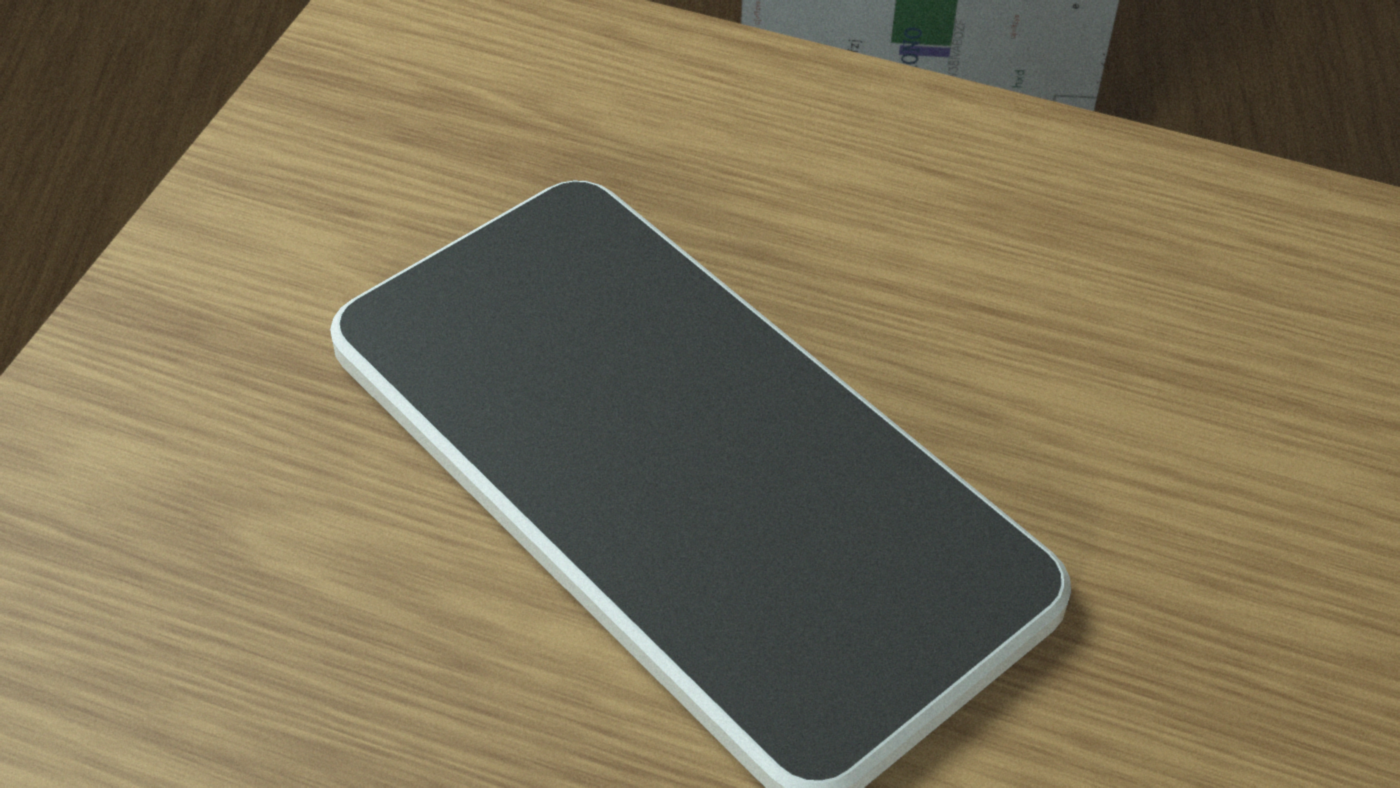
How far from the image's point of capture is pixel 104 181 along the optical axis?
258.3 centimetres

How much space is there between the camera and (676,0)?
9.396 feet

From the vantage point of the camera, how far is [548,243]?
0.404m

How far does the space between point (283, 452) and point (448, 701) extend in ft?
0.225

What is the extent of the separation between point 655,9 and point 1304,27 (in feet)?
8.500

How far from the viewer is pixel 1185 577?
360 millimetres

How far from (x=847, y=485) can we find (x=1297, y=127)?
2509 millimetres

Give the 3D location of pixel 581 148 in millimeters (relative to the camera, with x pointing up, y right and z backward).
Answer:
(57, -28, -437)

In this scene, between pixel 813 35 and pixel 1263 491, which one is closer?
pixel 1263 491

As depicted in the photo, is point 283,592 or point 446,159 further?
point 446,159

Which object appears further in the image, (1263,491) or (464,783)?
(1263,491)

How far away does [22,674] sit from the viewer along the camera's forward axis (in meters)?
0.342

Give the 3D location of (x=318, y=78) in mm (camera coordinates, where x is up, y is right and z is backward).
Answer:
(76, -92, -451)

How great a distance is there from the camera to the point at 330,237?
0.416 meters

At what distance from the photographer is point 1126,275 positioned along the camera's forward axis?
16.25 inches

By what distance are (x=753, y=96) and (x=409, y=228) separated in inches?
3.55

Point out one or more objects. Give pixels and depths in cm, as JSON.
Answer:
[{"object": "phone", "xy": [704, 486], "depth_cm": 36.2}]

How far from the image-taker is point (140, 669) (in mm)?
343
